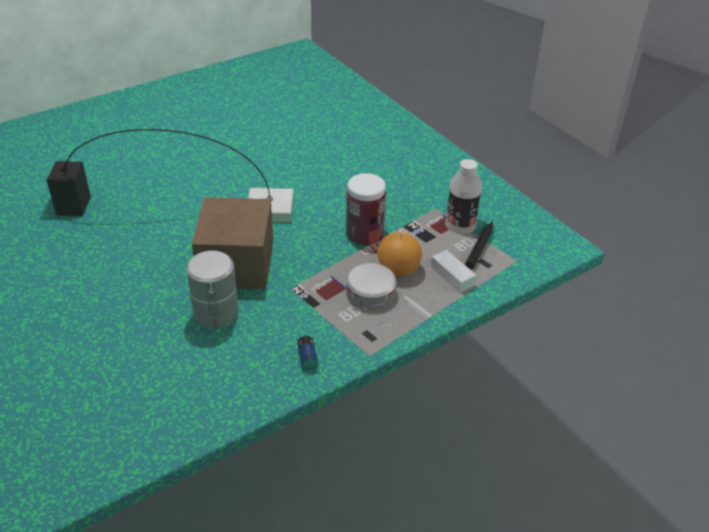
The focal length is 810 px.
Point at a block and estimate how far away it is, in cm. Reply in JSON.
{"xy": [453, 270], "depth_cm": 140.3}
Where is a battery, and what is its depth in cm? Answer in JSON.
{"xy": [307, 352], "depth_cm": 125.2}
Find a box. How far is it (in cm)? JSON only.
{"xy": [237, 236], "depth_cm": 134.9}
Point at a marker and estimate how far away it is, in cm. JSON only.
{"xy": [479, 246], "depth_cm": 146.5}
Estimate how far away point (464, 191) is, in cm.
145.8
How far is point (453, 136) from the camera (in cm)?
325.3
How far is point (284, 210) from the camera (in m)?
1.524
